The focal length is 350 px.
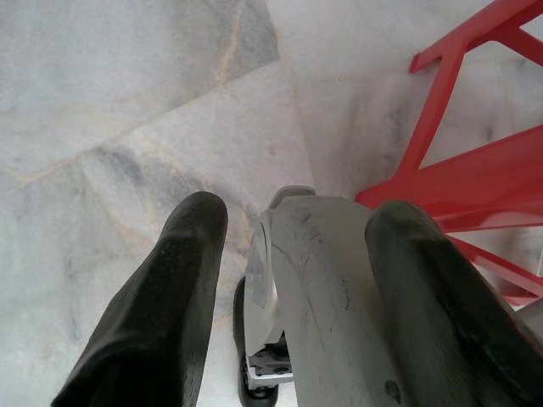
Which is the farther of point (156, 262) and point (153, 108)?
point (153, 108)

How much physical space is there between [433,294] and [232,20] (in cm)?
60.1

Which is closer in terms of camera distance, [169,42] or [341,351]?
[341,351]

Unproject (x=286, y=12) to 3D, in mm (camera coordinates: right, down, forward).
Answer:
(24, -323, 577)

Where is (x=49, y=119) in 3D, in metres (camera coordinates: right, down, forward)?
(-0.338, -0.130, 0.525)

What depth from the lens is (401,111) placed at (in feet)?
1.93

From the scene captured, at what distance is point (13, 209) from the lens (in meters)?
0.51

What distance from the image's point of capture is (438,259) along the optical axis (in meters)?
0.07

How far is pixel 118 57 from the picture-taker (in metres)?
0.54

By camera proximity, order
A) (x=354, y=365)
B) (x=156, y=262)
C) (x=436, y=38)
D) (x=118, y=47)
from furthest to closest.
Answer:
(x=436, y=38)
(x=118, y=47)
(x=354, y=365)
(x=156, y=262)

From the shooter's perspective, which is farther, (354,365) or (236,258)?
(236,258)

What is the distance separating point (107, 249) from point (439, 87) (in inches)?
20.87

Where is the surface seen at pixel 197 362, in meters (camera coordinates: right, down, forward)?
(-0.015, 0.032, 0.069)

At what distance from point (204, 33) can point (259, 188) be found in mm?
268

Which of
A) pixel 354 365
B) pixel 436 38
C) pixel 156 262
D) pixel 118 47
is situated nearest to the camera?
pixel 156 262

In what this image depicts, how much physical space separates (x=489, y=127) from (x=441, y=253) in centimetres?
65.7

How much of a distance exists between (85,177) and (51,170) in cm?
5.0

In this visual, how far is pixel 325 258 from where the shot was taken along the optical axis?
126 millimetres

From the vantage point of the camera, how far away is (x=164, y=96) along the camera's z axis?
0.55 m

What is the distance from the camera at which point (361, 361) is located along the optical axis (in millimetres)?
87

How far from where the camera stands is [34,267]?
1.668 feet

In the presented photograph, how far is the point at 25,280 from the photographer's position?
506mm

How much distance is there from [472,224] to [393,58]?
374 millimetres
